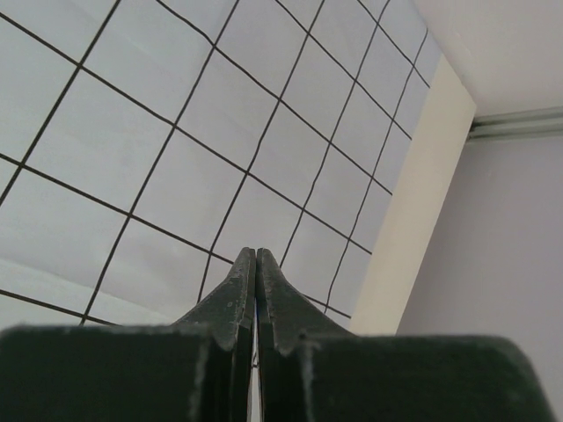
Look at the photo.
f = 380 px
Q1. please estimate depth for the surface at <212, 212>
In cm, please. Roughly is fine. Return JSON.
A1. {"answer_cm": 34}

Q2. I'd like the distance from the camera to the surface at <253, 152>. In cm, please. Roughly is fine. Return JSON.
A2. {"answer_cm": 36}

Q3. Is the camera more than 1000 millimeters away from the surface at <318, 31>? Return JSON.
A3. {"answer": false}

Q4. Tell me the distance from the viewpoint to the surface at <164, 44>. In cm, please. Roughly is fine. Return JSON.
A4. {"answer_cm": 30}

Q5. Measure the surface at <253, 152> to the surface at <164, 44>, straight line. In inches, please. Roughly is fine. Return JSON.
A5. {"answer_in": 5}

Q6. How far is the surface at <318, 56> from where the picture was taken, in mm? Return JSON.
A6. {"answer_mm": 404}

